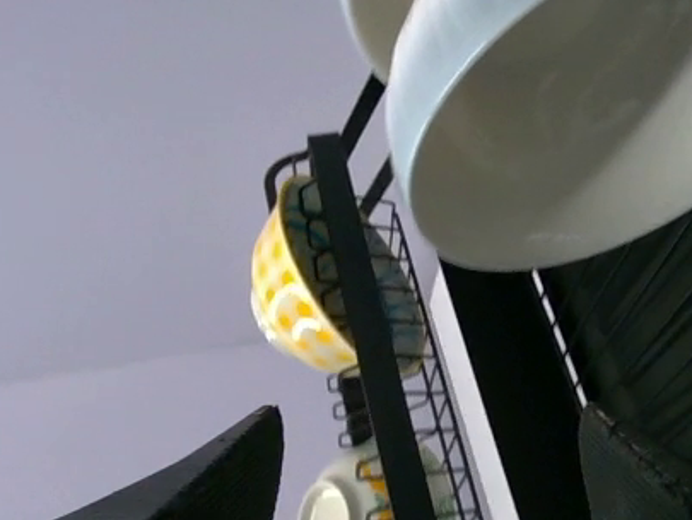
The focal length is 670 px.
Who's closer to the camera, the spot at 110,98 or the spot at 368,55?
The spot at 368,55, by the look of it.
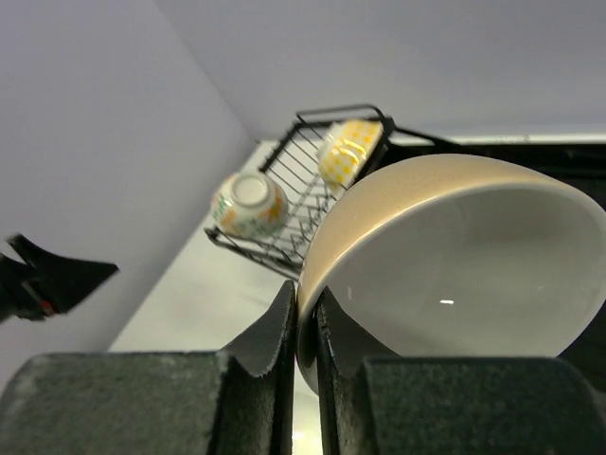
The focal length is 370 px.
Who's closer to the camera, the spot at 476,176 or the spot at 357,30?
The spot at 476,176, by the look of it.
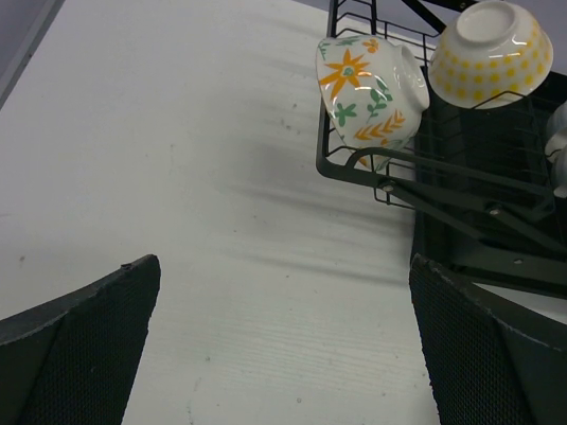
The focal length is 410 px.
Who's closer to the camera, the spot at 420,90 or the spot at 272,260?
The spot at 420,90, by the look of it.
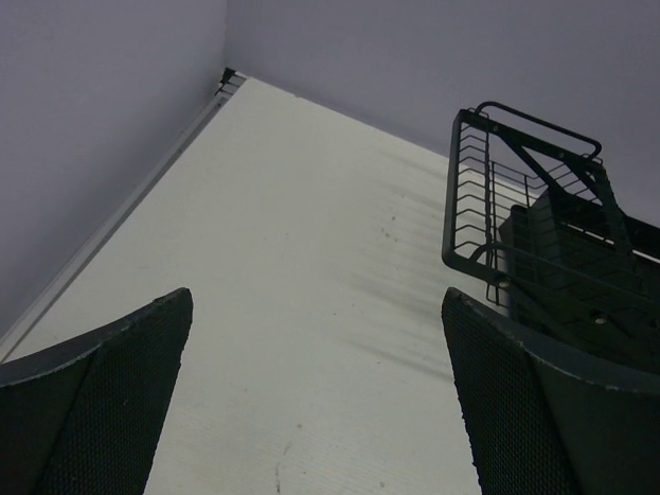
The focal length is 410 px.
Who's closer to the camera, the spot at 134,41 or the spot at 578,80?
The spot at 134,41, by the look of it.
